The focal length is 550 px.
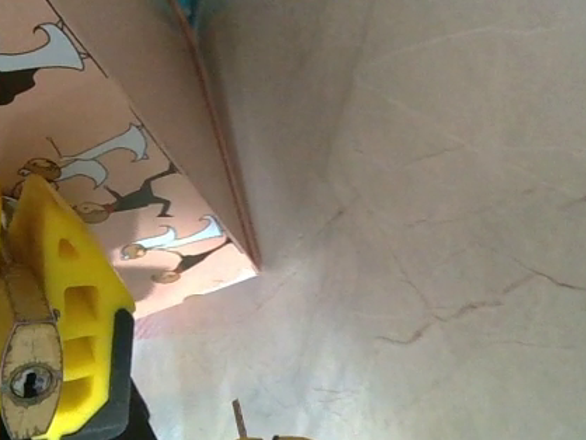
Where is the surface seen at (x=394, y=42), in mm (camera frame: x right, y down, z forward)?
(28, -50, 161)

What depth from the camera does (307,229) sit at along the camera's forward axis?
0.713ft

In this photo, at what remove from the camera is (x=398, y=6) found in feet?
0.522

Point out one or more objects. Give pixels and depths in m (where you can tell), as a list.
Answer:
- key (239, 418)
- padlock (28, 376): 0.110 m

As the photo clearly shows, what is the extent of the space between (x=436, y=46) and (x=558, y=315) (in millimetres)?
73

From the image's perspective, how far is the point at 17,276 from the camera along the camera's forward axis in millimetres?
118

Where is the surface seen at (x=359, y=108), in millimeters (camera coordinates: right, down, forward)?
(21, -35, 179)

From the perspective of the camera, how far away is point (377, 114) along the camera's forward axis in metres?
0.170

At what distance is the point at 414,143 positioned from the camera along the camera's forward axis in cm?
15.5

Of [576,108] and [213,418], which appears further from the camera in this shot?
[213,418]

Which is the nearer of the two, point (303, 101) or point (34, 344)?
point (34, 344)

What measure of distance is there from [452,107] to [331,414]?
12.3 centimetres

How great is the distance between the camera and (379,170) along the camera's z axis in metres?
0.171

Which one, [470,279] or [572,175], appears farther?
[470,279]

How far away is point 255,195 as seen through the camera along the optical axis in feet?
0.871

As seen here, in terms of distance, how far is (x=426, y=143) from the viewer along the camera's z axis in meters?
0.150

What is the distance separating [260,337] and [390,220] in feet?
0.423

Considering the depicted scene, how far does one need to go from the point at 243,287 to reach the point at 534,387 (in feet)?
0.618
